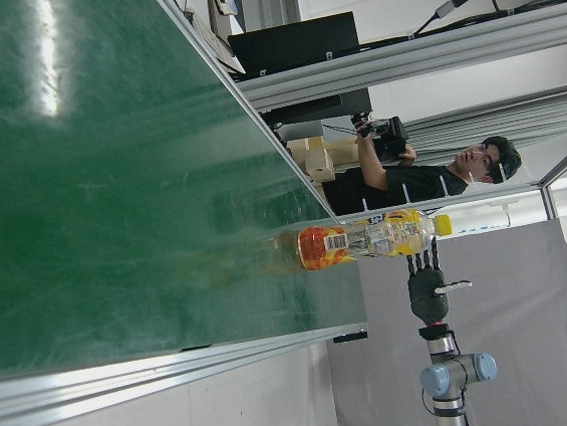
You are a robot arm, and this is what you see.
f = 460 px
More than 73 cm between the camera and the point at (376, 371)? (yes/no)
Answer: yes
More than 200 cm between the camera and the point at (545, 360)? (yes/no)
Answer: no
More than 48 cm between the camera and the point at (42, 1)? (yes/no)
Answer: no
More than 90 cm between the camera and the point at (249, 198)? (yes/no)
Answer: no
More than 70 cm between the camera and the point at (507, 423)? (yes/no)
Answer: yes
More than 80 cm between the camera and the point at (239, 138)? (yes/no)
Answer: no
